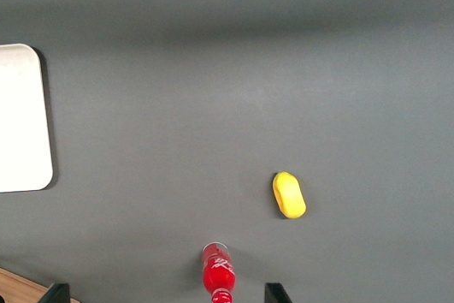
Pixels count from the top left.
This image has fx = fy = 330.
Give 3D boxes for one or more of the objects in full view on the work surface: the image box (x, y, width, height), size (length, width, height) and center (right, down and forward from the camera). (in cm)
yellow computer mouse: [272, 171, 34, 47], [8.2, 4.5, 4.4], [10.8, 7.9, 61.2] cm

